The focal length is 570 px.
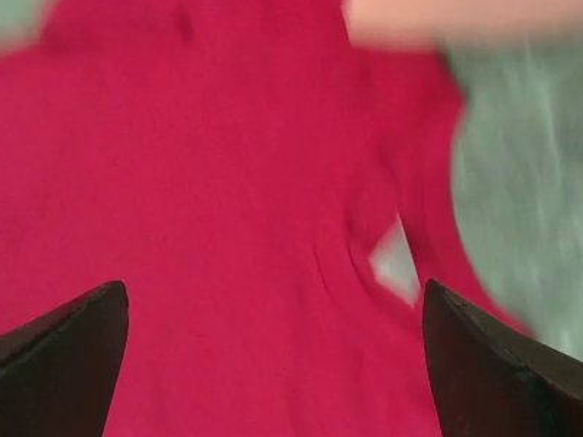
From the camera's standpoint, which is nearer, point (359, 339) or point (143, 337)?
point (359, 339)

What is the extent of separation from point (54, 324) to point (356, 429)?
265 mm

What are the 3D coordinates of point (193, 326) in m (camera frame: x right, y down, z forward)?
(-0.061, 0.067, 0.355)

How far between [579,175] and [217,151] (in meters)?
0.201

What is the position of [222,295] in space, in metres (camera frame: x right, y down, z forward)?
(-0.043, 0.047, 0.349)

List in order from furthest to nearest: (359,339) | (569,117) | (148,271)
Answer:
(148,271) > (359,339) > (569,117)

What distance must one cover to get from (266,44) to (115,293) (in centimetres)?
22.4

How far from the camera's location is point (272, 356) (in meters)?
0.345

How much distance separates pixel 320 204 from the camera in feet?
1.083

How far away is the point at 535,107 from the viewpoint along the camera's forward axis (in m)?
0.301

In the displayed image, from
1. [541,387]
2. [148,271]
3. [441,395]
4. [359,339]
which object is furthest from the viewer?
[148,271]

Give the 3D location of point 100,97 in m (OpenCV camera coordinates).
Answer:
(-0.119, -0.075, 0.356)

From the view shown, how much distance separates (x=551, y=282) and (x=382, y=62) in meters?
0.151

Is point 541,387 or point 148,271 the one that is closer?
point 541,387

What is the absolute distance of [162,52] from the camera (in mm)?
342

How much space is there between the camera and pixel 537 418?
7.7cm

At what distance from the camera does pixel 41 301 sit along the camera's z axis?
0.379 meters

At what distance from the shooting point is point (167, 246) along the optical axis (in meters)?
0.354

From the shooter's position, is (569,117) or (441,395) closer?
(441,395)

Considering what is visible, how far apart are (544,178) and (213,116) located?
189mm

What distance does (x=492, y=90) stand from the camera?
30.5 cm

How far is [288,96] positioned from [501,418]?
0.262 meters

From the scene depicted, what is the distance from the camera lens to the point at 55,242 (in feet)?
1.221
